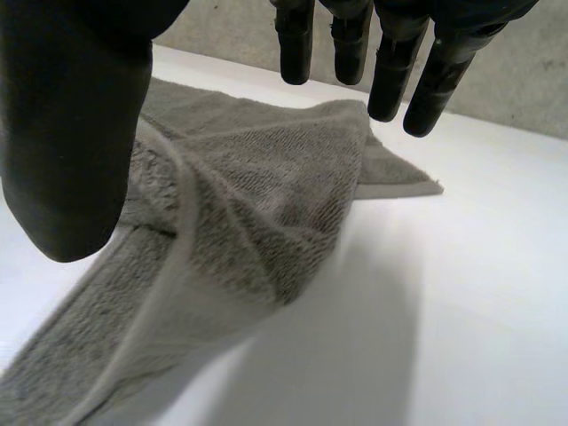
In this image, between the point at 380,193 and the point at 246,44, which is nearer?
the point at 380,193

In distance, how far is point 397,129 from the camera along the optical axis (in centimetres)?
55.2

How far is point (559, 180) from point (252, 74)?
551 mm

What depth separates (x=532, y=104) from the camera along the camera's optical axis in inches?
23.00

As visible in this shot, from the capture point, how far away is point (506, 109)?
603mm

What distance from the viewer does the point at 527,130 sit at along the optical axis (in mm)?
603

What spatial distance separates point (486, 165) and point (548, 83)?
21.5 cm

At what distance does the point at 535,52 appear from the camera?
55.4 cm

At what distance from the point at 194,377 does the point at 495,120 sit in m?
0.639

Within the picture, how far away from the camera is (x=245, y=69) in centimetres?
73.0

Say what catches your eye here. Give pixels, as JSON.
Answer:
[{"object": "cloth", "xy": [232, 204]}]

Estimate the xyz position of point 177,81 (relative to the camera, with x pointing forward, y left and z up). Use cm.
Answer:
(64.7, 19.3, 23.9)

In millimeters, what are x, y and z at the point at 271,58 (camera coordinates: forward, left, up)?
(729, 21, 318)

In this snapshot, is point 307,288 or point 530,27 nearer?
point 307,288

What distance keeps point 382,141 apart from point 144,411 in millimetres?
441

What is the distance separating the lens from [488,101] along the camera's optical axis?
0.609 m

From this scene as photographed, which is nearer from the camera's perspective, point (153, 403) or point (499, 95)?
point (153, 403)

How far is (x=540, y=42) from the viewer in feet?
1.793
